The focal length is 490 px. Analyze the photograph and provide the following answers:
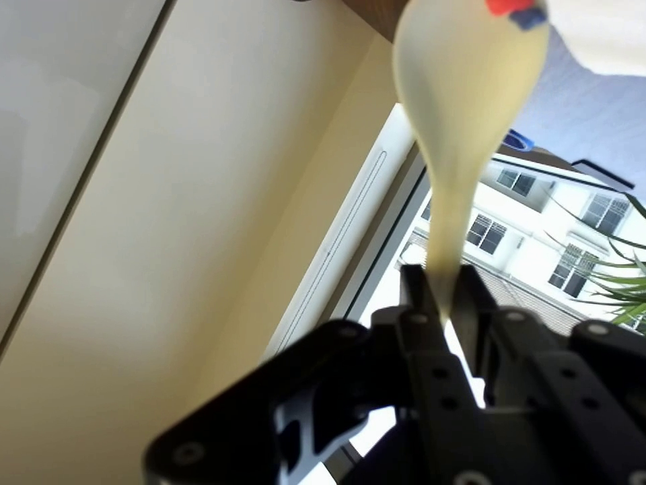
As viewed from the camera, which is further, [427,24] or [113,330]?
[113,330]

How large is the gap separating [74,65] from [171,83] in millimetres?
248

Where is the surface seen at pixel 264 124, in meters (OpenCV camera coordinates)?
(-0.189, -0.387, 1.631)

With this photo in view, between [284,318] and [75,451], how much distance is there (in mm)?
865

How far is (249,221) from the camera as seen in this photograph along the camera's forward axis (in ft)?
5.576

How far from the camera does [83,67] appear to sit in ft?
4.466

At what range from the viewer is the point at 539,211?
141.64 inches

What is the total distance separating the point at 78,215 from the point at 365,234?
0.839 m

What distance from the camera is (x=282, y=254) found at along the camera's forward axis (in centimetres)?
161.7

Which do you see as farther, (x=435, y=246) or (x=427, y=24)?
(x=435, y=246)

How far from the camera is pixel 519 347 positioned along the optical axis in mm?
110

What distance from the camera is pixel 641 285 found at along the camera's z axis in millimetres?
780

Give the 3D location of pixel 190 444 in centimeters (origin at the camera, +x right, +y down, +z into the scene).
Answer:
(-2.3, 3.5, 8.6)

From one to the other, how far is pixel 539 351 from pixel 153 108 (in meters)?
1.526

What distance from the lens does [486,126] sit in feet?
0.436

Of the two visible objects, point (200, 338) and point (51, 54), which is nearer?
point (51, 54)

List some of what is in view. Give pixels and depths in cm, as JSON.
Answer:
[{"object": "wooden spoon", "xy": [457, 135], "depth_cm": 13.5}]

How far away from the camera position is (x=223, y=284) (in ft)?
5.659
